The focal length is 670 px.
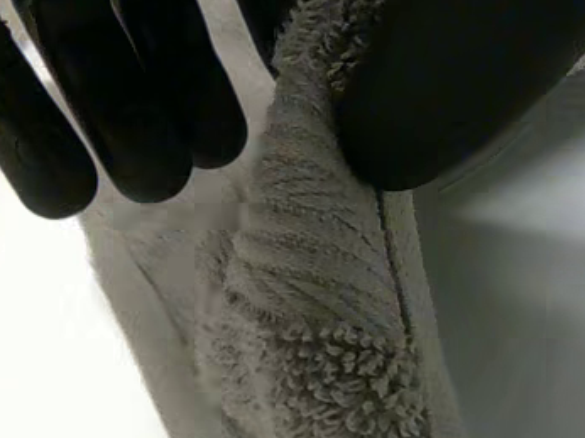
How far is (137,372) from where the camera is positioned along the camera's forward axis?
195 millimetres

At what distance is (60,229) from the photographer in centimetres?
28.6

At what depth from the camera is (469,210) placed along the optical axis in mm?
144

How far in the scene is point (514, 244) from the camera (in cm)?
13.3

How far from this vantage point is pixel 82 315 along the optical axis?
0.23 metres

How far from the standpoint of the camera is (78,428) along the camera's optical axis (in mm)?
200

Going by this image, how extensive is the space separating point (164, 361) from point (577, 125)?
0.12 meters

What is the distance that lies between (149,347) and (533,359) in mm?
113

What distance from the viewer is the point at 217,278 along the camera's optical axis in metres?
0.19

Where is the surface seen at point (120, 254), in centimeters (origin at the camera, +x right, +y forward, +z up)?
(-6.1, 23.1, -1.3)

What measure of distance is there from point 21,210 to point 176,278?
17.2cm

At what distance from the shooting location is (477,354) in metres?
0.13

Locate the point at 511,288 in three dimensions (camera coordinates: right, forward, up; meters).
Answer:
(0.040, 0.128, -0.013)

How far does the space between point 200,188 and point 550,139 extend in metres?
0.11

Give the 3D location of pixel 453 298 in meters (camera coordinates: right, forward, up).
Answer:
(0.031, 0.135, -0.016)

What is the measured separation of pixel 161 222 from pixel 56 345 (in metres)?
0.06

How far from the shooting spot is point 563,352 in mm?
116
